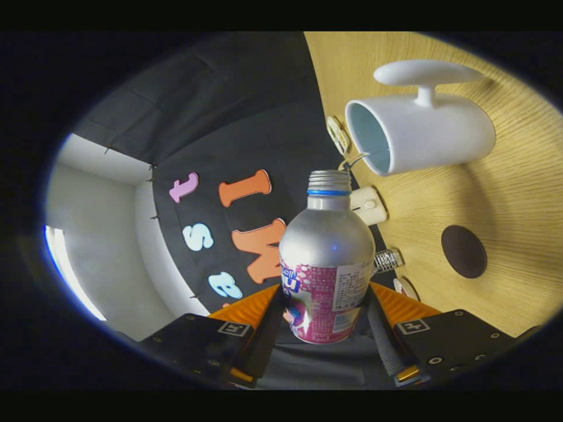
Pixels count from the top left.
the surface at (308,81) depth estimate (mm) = 739
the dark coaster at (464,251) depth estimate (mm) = 149
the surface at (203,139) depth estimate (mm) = 1014
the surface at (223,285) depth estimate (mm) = 1049
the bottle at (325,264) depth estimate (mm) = 97
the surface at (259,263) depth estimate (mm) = 967
